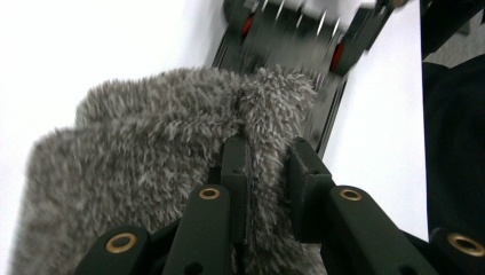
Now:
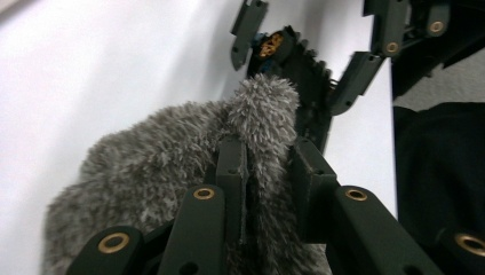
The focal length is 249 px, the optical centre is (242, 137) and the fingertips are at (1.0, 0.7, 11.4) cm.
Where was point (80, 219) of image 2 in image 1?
[69, 166]
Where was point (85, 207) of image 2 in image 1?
[76, 156]
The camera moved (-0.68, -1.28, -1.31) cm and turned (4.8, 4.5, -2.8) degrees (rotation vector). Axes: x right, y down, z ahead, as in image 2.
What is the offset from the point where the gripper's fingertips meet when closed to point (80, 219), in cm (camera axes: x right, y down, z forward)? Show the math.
Match in image 1: (69, 166)
Lens distortion: small
With the camera's turn undone = (69, 166) rotated by (-4.8, -4.5, 2.8) degrees = (34, 180)
Disparity in x = 34 − 80 = -46 px
Pixels from centre = 34 − 242 = -208 px
Depth = (focal length × move right − pixels from centre × move ahead) ÷ disparity = (249 × (-0.68) − (-208) × (-1.31)) ÷ (-46) = (-169.32 − 272.48) ÷ (-46) = -441.8 ÷ (-46) = 9.6 cm
Right of the camera = (x − centre x) × depth ÷ focal length = (80 − 242) × 9.6 ÷ 249 = -6.2 cm
Down from the camera = (y − centre y) × depth ÷ focal length = (219 − 137) × 9.6 ÷ 249 = 3.2 cm
From the fingertips = (right, down, depth) − fingertips = (-6.2, 3.2, 9.6) − (1.0, 0.7, 11.4) = (-7.2, 2.5, -1.8) cm
Between the fingers? no
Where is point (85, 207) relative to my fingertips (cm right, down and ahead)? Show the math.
Match in image 1: (76, 156)
Lens distortion: small
With the camera's turn undone = (76, 156) rotated by (-4.8, -4.5, 2.8) degrees = (43, 170)
Disparity in x = 43 − 85 = -42 px
Pixels from centre = 43 − 242 = -199 px
Depth = (focal length × move right − pixels from centre × move ahead) ÷ disparity = (249 × (-0.68) − (-199) × (-1.31)) ÷ (-42) = (-169.32 − 260.69) ÷ (-42) = -430.01 ÷ (-42) = 10.2 cm
Right of the camera = (x − centre x) × depth ÷ focal length = (85 − 242) × 10.2 ÷ 249 = -6.4 cm
Down from the camera = (y − centre y) × depth ÷ focal length = (207 − 137) × 10.2 ÷ 249 = 2.9 cm
From the fingertips = (right, down, depth) − fingertips = (-6.4, 2.9, 10.2) − (1.0, 0.7, 11.4) = (-7.4, 2.2, -1.2) cm
Between the fingers? no
